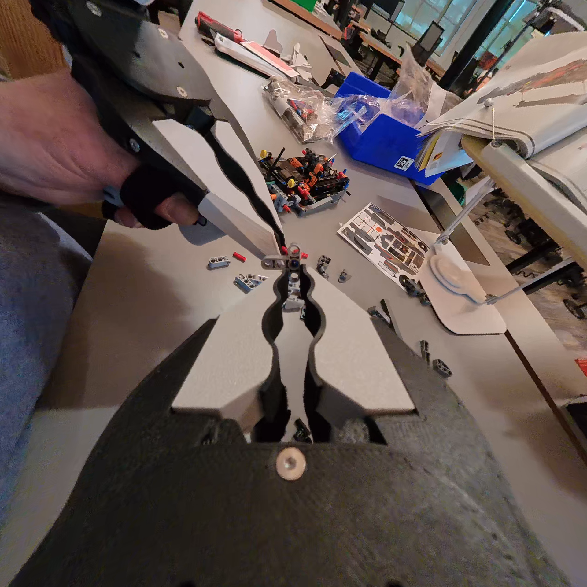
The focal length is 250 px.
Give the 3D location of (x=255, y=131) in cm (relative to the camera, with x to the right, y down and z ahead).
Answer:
(-7.2, -30.5, 46.5)

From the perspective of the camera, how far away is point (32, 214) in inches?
6.89

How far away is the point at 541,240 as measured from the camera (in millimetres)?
3235

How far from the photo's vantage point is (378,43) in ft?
10.949

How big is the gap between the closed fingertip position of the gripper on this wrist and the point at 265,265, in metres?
0.024

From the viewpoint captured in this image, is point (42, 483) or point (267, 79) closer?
point (42, 483)

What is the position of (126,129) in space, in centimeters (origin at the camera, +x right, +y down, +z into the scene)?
(-7.7, -7.5, 11.3)

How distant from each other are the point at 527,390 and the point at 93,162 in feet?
1.802

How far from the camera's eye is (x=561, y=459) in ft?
1.019

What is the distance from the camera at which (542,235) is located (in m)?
3.240

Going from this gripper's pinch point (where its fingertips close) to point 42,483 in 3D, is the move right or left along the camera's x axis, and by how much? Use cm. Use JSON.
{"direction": "left", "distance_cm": 14.5}

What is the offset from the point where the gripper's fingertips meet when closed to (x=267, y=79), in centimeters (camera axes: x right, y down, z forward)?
(-6.7, -54.8, 49.4)

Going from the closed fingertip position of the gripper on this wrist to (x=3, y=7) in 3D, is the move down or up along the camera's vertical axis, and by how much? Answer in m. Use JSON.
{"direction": "up", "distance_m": 0.486}

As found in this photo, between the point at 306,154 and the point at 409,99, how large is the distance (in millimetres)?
303

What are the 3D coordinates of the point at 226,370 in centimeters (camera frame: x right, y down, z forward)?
(-2.0, 2.3, 7.3)

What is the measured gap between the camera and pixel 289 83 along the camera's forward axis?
1.907 ft

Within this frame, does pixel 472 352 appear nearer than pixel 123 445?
No

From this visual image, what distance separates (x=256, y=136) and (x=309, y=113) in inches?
6.49

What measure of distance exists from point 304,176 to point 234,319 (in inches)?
13.47

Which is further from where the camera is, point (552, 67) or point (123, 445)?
point (552, 67)

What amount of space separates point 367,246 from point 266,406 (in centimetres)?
36.7

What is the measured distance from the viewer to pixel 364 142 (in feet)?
1.768

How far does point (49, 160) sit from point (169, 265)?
0.390ft

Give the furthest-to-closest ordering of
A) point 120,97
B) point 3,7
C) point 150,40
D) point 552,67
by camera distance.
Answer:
point 3,7 > point 552,67 > point 150,40 > point 120,97

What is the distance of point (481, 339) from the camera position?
385 mm

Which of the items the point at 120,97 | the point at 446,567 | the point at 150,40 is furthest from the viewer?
the point at 150,40

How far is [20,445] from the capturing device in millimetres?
143
